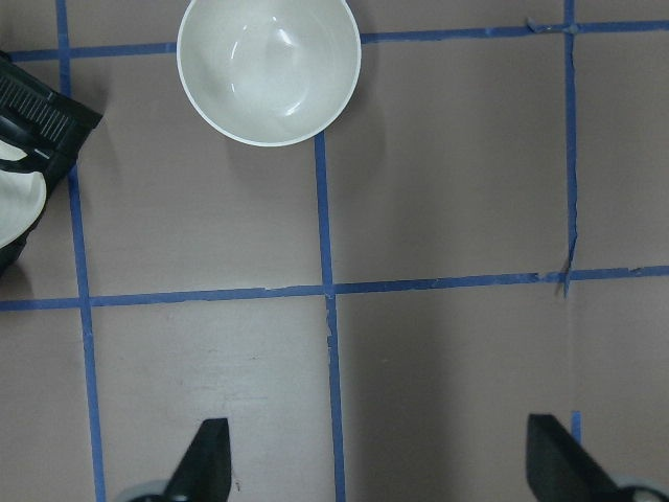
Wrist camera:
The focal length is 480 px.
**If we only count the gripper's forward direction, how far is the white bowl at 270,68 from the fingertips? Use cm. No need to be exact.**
31

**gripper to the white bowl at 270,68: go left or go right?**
left

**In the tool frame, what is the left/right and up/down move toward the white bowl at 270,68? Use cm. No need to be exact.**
left by 8; up by 19

